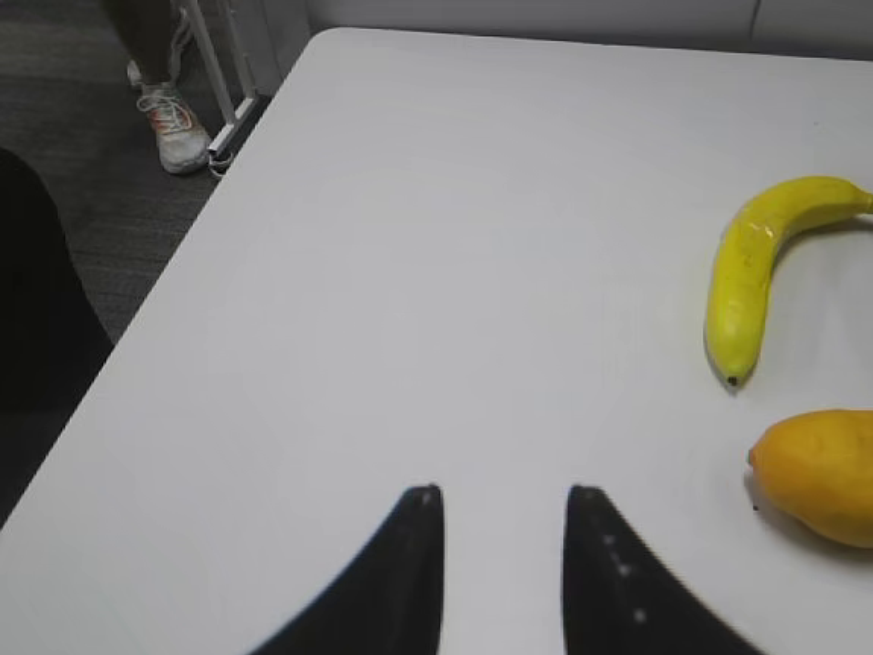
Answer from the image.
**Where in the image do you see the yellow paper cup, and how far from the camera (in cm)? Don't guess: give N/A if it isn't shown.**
N/A

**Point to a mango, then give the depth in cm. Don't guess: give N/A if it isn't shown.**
(866,476), 29.8 centimeters

